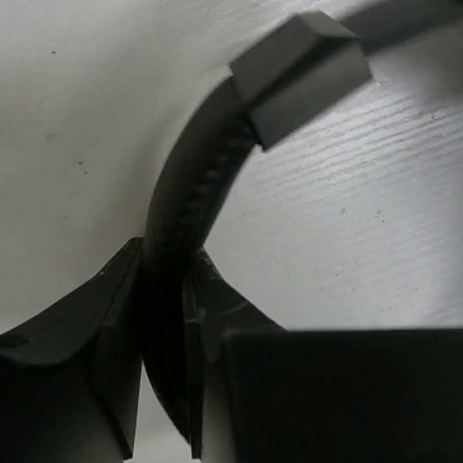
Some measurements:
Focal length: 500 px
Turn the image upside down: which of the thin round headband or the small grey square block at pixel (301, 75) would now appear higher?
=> the thin round headband
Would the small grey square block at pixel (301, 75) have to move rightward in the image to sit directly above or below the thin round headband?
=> no
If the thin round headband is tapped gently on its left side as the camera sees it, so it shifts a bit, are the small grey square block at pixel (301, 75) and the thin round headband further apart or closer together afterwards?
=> closer together
